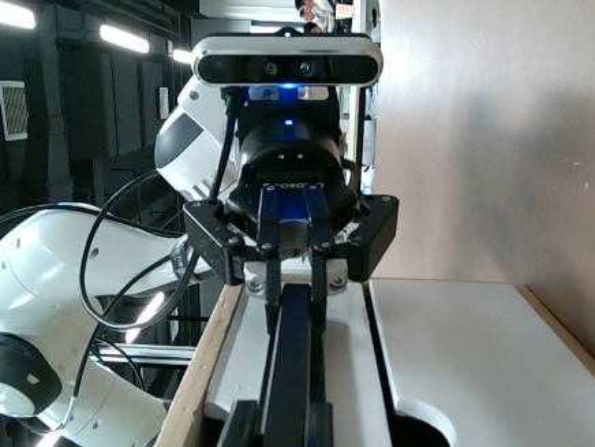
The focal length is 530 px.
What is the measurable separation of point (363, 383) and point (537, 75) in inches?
10.04

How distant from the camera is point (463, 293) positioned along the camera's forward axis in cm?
33.4

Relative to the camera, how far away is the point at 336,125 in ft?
1.190

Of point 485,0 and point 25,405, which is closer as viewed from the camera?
point 485,0

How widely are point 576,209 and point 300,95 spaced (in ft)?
0.601

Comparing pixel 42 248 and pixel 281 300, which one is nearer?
pixel 281 300

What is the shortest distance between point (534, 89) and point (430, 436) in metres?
0.261

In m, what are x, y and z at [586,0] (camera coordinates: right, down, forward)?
(0.165, -0.128, 0.298)

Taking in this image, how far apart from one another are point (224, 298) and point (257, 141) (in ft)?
0.335

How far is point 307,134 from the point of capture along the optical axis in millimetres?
339

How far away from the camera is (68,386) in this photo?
2.165 feet

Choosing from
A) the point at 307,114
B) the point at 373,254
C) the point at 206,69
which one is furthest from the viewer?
the point at 307,114

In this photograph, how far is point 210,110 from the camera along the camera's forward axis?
389 mm

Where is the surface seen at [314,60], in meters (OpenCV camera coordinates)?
(0.011, -0.098, 0.324)

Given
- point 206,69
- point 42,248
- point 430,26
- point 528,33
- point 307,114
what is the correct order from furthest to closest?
point 430,26 > point 42,248 > point 528,33 > point 307,114 > point 206,69

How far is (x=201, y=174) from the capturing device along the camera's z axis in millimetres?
449

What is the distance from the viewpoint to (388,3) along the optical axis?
117.1cm

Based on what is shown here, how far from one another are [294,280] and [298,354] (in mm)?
104

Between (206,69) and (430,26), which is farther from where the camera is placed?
(430,26)

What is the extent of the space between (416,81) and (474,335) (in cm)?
61.7

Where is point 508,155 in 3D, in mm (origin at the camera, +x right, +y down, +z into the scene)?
(165, -53, 408)

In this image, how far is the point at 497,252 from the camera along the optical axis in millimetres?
420

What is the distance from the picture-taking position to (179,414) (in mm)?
216
